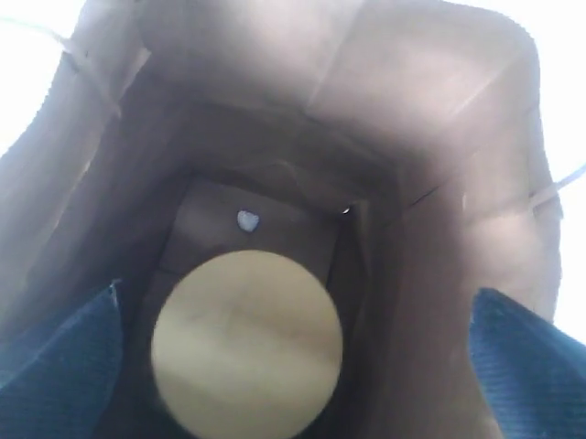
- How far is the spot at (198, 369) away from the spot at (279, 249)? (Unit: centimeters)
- approx. 18.8 centimeters
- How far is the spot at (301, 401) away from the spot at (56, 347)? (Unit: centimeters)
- approx. 14.5 centimeters
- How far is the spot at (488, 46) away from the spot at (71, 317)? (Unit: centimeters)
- approx. 17.6 centimeters
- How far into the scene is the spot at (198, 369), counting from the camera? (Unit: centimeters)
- approx. 20.8 centimeters
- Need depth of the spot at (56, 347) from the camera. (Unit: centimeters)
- approx. 8.9 centimeters
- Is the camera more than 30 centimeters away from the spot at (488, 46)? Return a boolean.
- false
